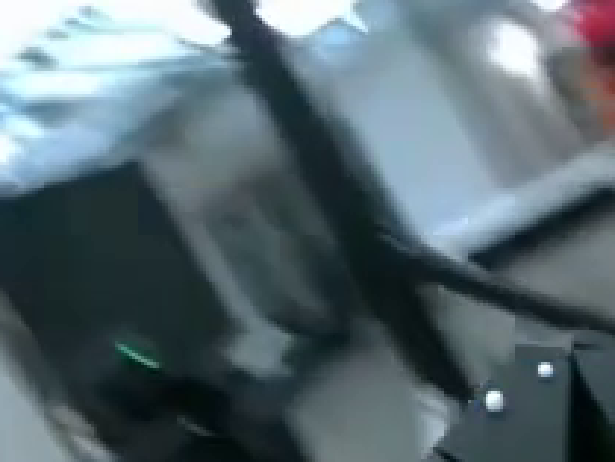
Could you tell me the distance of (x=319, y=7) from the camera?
13.293 feet

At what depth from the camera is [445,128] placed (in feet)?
13.42

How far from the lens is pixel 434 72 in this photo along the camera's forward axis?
160.90 inches

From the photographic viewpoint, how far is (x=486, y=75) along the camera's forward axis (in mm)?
4040

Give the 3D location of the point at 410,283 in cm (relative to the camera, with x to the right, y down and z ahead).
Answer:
(9.1, 4.5, 82.1)

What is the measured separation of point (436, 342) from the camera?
82.1 centimetres

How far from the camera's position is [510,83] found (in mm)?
4025

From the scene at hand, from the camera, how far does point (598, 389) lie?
0.09 m

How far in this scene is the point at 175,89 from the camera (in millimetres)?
3987

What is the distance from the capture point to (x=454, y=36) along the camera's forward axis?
4062 mm

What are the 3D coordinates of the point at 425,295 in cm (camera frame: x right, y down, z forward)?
(10.3, 5.6, 82.2)

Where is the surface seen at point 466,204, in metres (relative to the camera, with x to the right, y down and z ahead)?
(0.692, -0.114, 4.081)
